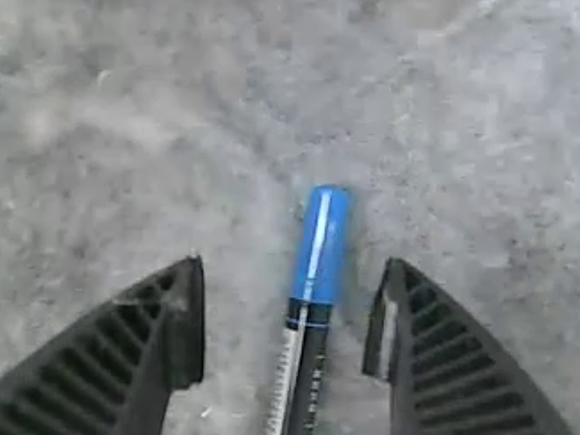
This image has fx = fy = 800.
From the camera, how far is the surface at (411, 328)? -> about 0.119m
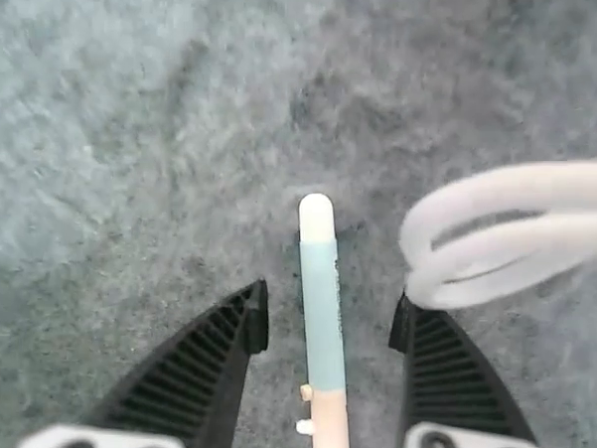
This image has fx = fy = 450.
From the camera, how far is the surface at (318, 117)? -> about 0.149m
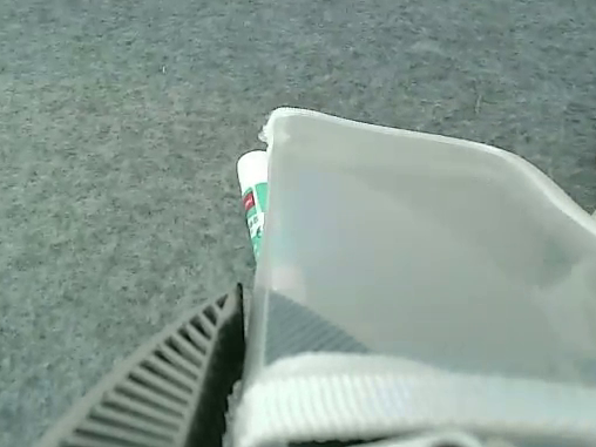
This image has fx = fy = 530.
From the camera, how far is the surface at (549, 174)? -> about 0.296m
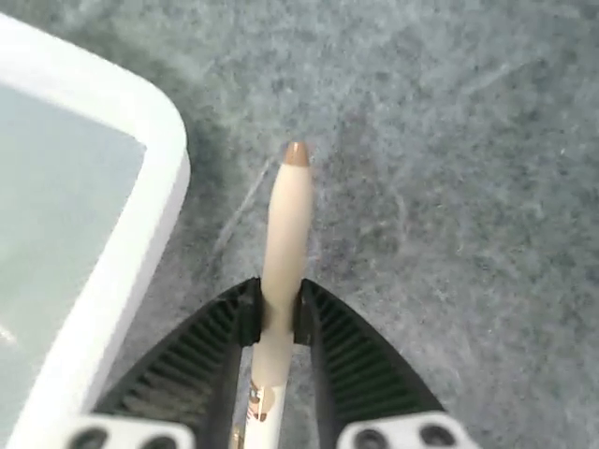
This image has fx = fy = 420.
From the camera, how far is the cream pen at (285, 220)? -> about 0.115m
